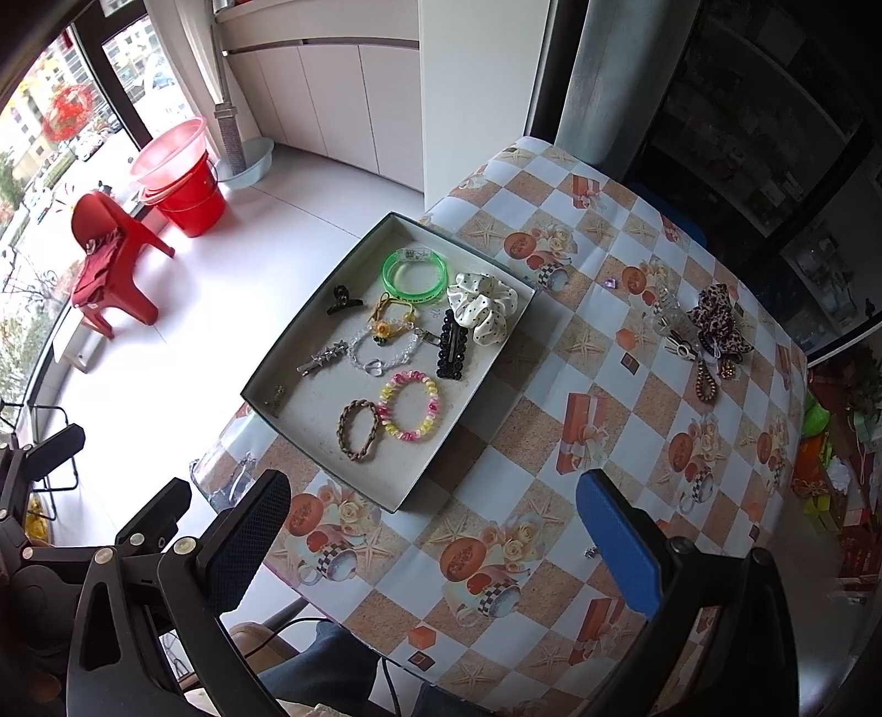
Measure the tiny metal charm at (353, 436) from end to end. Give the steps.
Physical span ≈ 6.3 cm
Opposite edges: (346, 456), (368, 401)
Span in pixels = √((368 - 346)² + (456 - 401)²) = 59 px
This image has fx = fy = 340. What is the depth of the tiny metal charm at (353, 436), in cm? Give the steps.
Distance from the camera = focal length × physical span / span in pixels = 340 × 6.3 / 59 = 36.3 cm
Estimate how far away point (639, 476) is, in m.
0.335
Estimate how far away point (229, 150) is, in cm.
108.0
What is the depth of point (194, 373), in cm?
97.1
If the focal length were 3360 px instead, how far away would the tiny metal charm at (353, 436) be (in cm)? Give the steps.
Distance from the camera = focal length × physical span / span in pixels = 3360 × 6.3 / 59 = 358.8 cm
